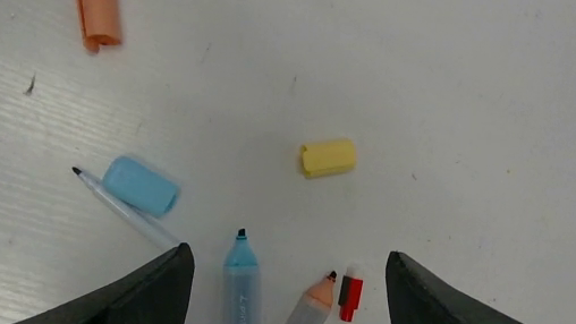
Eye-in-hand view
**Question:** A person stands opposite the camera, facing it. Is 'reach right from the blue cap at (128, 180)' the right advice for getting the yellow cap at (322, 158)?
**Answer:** no

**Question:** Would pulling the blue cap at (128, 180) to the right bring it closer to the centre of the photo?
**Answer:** yes

